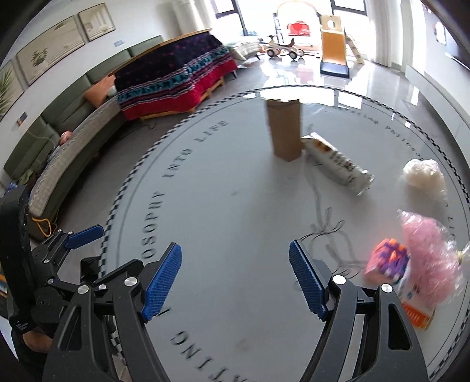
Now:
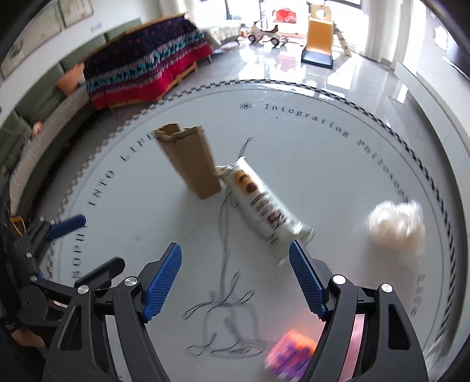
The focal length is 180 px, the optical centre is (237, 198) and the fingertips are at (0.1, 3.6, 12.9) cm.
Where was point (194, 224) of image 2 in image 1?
[286, 178]
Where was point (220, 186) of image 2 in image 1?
[301, 152]
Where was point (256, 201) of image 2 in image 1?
[333, 156]
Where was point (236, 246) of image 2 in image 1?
[323, 189]
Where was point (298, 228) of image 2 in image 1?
[364, 171]
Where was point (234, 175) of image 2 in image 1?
[313, 141]
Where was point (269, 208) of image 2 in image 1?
[343, 159]
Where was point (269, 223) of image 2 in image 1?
[346, 168]
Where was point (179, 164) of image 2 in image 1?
[280, 129]
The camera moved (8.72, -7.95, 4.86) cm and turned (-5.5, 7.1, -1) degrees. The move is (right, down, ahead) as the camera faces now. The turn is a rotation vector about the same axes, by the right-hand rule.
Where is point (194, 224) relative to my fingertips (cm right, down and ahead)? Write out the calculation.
Match in image 1: (286, 178)
Lens distortion: small
With the camera's turn undone = (286, 178) rotated by (5.5, -7.1, 1) degrees = (264, 162)
Disparity in x = 264 − 194 = 70 px
Pixels from centre = 264 − 237 = 27 px
Depth = (focal length × move right − pixels from centre × move ahead) / disparity = (180 × 8.72 − 27 × 4.86) / 70 = (1569.6 − 131.22) / 70 = 1438.38 / 70 = 20.5 cm
Right of the camera = (x − centre x) × depth / focal length = (194 − 237) × 20.5 / 180 = -4.9 cm
Down from the camera = (y − centre y) × depth / focal length = (224 − 198) × 20.5 / 180 = 3.0 cm
Offset = (right, down, depth) − fingertips = (-4.9, 3.0, 20.5) − (0.1, 3.6, 12.9) = (-5.0, -0.6, 7.6) cm
Would the fingertips close on that exact spot? no
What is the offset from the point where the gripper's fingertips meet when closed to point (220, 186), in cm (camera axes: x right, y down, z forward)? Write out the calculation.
Match in image 1: (301, 152)
Lens distortion: too large to triangulate
Depth by eye ≈ 20.9 cm
Right of the camera = (x − centre x) × depth / focal length = (220 − 237) × 20.9 / 180 = -2.0 cm
Down from the camera = (y − centre y) × depth / focal length = (186 − 198) × 20.9 / 180 = -1.4 cm
Offset = (right, down, depth) − fingertips = (-2.0, -1.4, 20.9) − (0.1, 3.6, 12.9) = (-2.1, -5.0, 8.0) cm
Would the fingertips close on that exact spot? no
